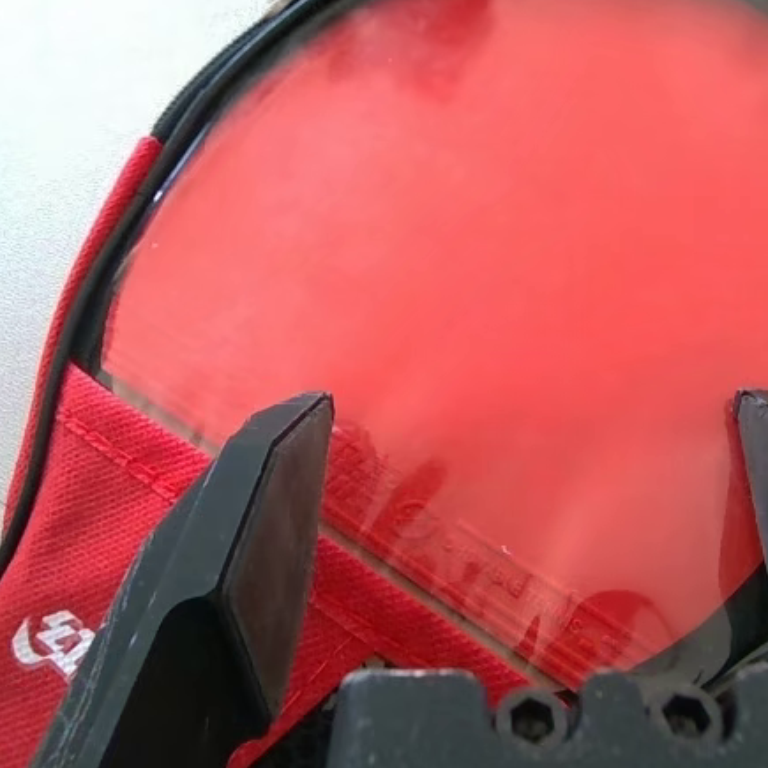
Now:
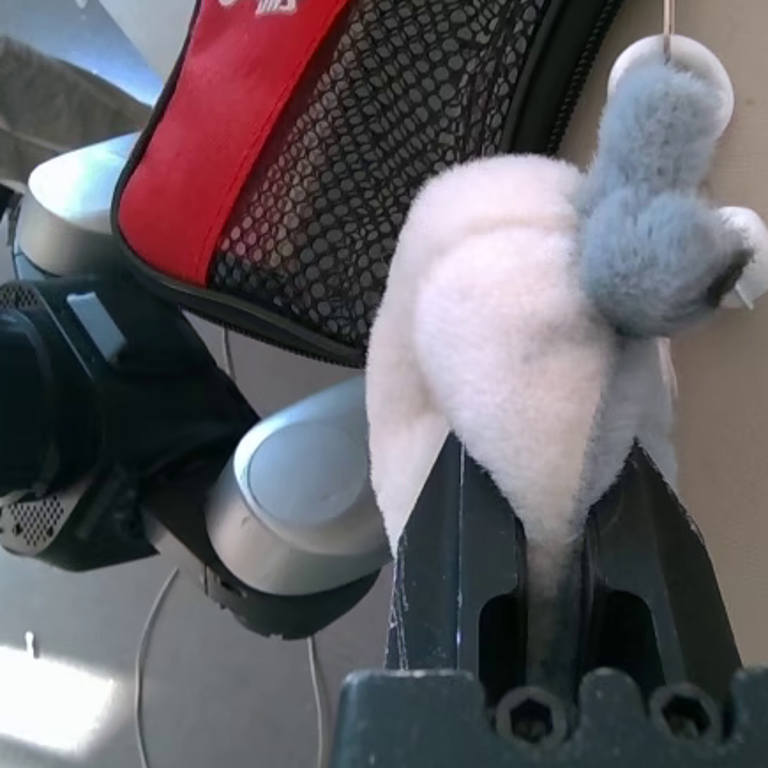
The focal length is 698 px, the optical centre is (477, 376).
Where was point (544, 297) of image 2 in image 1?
out of view
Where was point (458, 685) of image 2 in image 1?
on the gripper
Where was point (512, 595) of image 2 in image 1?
on the gripper
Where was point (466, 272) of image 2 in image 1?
out of view
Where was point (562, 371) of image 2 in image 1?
out of view
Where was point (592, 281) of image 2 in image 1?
out of view
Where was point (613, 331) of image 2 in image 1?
out of view
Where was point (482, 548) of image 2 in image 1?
on the gripper
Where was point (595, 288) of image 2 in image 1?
out of view
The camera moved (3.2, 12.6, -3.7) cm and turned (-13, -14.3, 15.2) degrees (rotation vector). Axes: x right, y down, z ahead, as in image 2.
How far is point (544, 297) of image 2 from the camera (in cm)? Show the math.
Same point in image 1: out of view, so can't triangulate
Depth by eye ≈ 9.7 cm
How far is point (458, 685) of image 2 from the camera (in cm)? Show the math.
Same point in image 1: it moves with the camera, so can't triangulate
Depth by eye ≈ 6.2 cm
